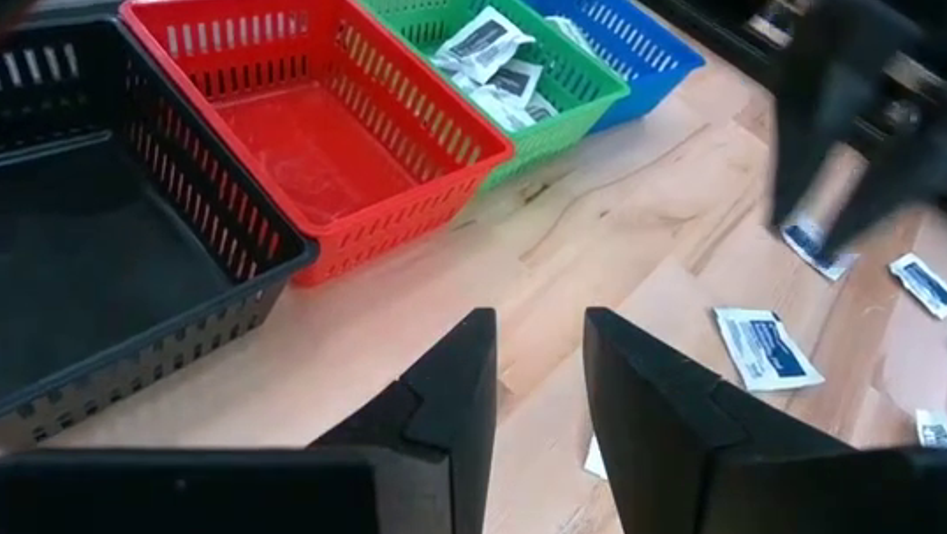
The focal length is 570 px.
In the image, going from the black bin located at [113, 249] to the white packet located at [771, 362], is the direction up or down?

down

Against the white packet located at [771, 362], is the black bin located at [113, 249] positioned right or left in this shot?

left

